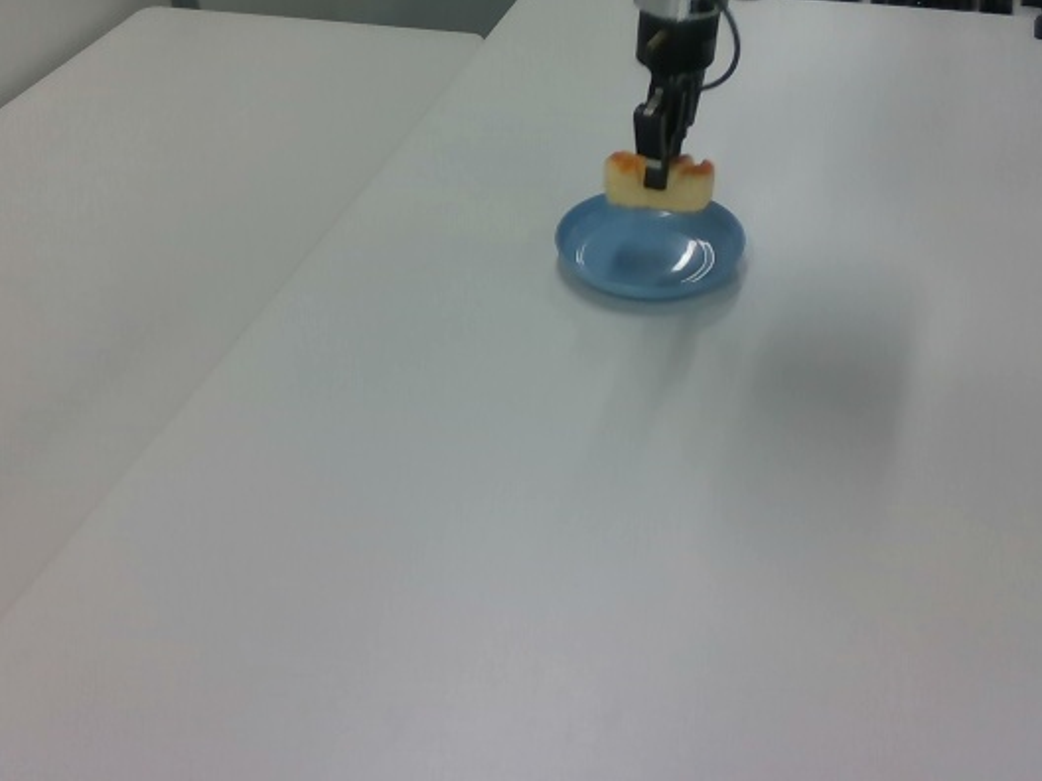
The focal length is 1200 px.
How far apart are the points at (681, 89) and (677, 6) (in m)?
0.093
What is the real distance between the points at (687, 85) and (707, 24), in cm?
7.5
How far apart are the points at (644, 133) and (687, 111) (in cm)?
7.4
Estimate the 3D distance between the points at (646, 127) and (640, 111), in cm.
1.8
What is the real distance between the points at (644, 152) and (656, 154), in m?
0.012
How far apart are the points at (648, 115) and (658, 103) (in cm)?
1.7
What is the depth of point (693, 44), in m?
1.106
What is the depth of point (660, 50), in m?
1.114
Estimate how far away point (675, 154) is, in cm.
122.1
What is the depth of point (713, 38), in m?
1.119
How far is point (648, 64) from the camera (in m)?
1.129
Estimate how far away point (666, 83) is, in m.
1.127
